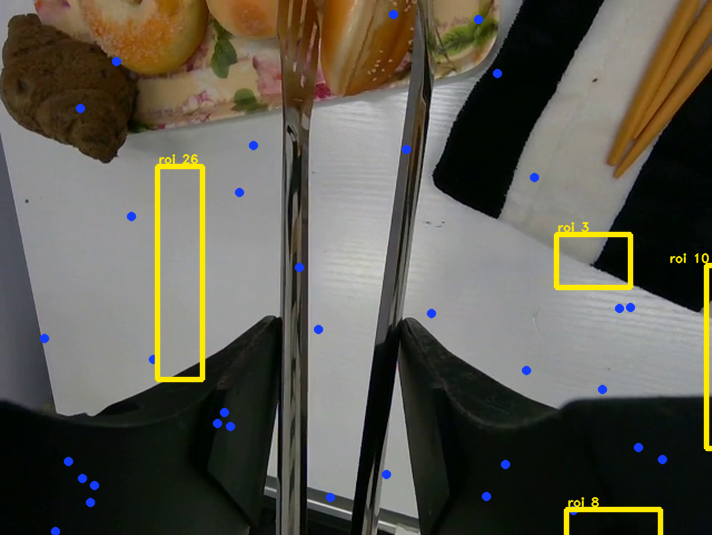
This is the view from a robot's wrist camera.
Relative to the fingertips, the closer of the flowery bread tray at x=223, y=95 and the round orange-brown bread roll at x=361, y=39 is the round orange-brown bread roll.
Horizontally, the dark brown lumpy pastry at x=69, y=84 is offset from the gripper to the left.
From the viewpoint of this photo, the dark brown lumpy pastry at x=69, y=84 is twenty-five centimetres away.
